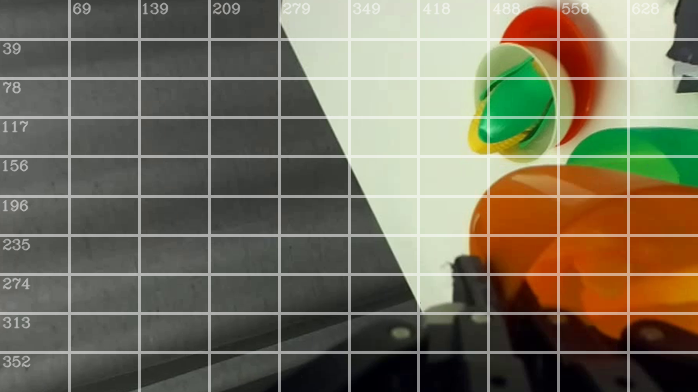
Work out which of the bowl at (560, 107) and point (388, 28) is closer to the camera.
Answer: the bowl at (560, 107)
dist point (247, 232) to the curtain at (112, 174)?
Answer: 30.9 centimetres
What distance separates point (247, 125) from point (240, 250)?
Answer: 32.7 centimetres
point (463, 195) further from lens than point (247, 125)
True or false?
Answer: false
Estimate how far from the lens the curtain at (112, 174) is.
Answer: 122.0 centimetres
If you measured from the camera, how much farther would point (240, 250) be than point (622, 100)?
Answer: 82.0 centimetres
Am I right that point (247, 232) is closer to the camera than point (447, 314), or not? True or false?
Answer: false
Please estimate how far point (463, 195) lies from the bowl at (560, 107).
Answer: 18.9 centimetres
